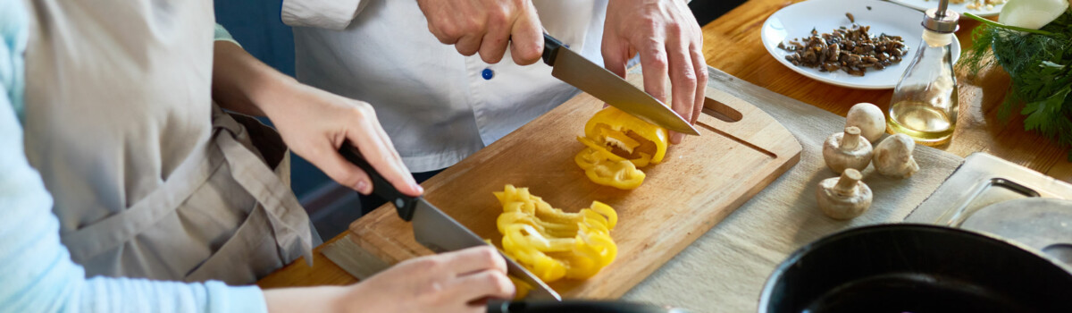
If I'm looking through this camera, how far away is the wooden cutting board? Roughly is fine. Answer in a sentence. The camera is 109 cm from the wooden cutting board.
